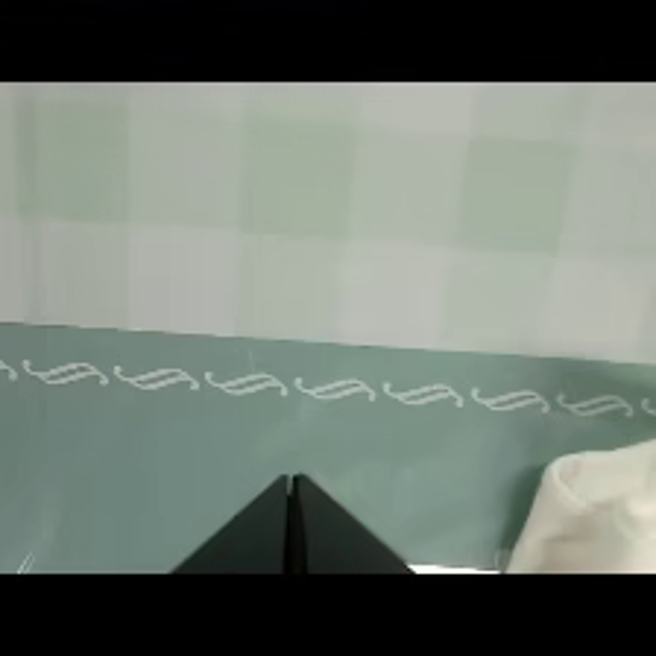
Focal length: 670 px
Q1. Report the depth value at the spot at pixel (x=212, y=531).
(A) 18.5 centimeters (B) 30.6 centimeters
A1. B

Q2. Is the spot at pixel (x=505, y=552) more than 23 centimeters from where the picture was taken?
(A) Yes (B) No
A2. A

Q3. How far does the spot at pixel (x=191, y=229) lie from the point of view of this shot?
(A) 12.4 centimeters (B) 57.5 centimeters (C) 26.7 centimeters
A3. C

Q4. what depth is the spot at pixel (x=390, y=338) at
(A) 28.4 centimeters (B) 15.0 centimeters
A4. A

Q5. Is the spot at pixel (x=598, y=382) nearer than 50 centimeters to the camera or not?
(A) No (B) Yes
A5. B

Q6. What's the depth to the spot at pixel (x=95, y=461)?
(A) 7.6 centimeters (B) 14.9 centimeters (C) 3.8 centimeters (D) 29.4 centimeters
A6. D

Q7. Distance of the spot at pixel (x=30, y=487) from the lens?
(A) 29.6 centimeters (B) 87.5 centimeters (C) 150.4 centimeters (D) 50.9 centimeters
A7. A

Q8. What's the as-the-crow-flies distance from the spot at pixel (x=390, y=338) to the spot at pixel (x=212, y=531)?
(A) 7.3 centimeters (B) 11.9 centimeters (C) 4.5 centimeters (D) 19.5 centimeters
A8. B

